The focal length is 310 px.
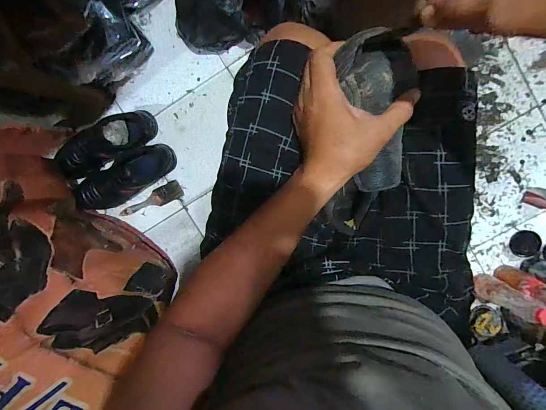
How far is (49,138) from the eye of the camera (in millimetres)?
735

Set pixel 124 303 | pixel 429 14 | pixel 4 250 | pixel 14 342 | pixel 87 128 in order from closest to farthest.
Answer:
pixel 429 14
pixel 14 342
pixel 4 250
pixel 124 303
pixel 87 128

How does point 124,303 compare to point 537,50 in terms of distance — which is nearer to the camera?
point 124,303

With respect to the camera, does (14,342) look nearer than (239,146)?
No

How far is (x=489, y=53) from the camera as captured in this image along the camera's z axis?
79.1 centimetres

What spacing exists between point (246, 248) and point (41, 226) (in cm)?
56.1

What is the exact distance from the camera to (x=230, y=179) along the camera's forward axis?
0.39 metres

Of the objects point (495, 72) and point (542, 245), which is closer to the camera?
point (495, 72)

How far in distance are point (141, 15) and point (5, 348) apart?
0.77 metres

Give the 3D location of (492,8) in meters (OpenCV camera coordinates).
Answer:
(0.119, -0.108, 0.175)

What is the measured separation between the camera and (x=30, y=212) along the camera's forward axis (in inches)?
25.15

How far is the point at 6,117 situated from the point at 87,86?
18.5 centimetres

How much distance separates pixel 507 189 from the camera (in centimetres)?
85.7

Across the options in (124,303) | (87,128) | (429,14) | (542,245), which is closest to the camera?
(429,14)

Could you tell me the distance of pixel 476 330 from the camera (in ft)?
2.93

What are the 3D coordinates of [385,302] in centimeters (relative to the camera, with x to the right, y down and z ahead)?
(11.9, 10.4, 35.4)

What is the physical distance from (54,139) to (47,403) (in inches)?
23.76

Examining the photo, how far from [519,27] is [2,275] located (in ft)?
2.27

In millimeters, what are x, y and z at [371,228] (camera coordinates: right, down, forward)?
(130, 31, 432)

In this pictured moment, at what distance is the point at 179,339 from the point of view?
1.081 feet

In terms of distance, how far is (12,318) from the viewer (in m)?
0.46

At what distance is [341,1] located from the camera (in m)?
0.68

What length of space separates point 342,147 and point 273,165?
0.09m
